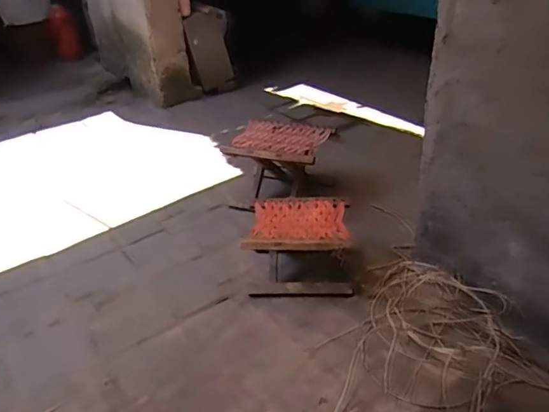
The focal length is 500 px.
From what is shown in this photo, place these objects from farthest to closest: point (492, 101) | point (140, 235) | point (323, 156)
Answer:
point (323, 156) > point (140, 235) > point (492, 101)

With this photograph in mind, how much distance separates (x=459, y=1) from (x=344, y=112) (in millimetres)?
1522

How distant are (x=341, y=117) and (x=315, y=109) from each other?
163 millimetres

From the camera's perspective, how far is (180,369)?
1172 mm

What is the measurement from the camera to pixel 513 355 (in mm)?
1201

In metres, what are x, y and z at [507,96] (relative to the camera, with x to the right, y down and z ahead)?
(0.472, -0.223, 1.029)

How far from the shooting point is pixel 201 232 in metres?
1.645

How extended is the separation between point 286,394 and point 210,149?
5.121ft

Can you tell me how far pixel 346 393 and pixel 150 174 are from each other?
164.3 centimetres

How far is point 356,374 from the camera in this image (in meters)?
1.159

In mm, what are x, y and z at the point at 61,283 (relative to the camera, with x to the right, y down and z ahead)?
(-641, 235, 1502)

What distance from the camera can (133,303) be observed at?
1.405 meters

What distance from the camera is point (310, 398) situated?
1.110 m

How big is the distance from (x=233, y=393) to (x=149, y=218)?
33.20 inches

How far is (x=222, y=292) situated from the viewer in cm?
144.5

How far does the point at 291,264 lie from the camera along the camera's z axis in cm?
155.0

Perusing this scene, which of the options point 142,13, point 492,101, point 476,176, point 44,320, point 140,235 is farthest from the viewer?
point 142,13

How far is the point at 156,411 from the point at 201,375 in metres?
0.123

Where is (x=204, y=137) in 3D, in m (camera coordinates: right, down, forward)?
(-0.349, -0.340, 2.489)

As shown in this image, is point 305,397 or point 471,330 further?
point 471,330

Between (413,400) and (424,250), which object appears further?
(424,250)

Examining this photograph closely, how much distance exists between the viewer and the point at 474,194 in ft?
4.003

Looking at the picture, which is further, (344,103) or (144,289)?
(344,103)
